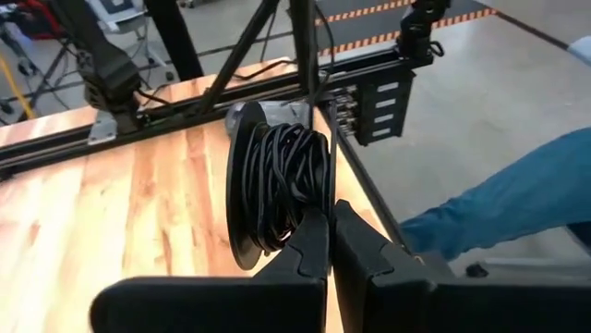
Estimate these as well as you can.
[INFO] nearer item, pixel (539, 18) vs pixel (298, 55): Pixel (298, 55)
[INFO] distance from camera to pixel (191, 156): 57.1 cm
[INFO] pixel (95, 269)-pixel (355, 55) closer to camera: Pixel (95, 269)
[INFO] Euclidean distance pixel (539, 18) to pixel (95, 269): 290.3 cm
